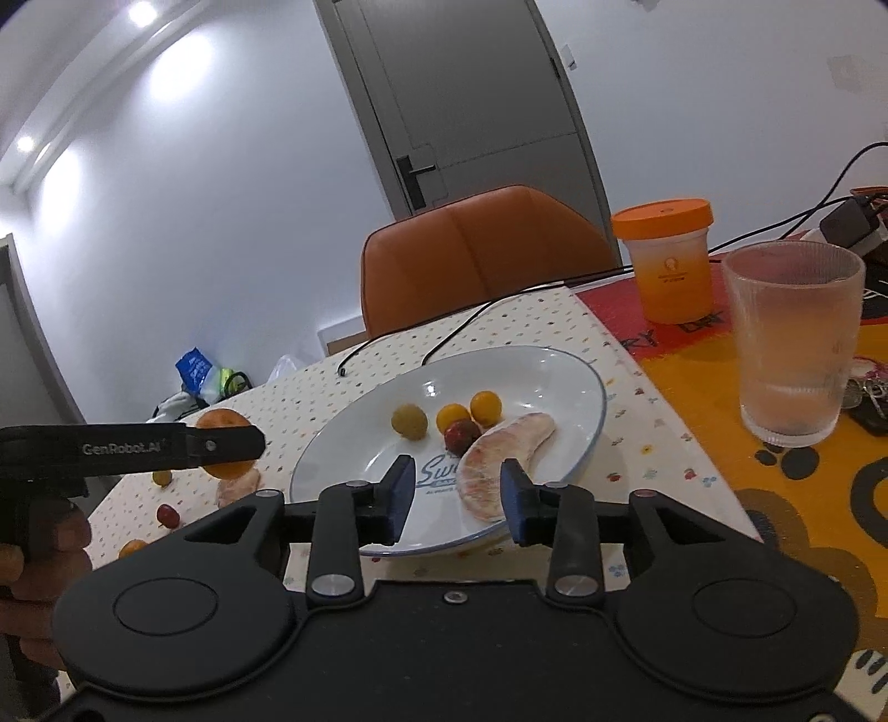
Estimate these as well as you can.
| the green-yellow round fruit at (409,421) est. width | 3 cm |
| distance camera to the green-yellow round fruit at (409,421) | 31 cm |
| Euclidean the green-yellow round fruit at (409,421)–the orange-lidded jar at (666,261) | 26 cm |
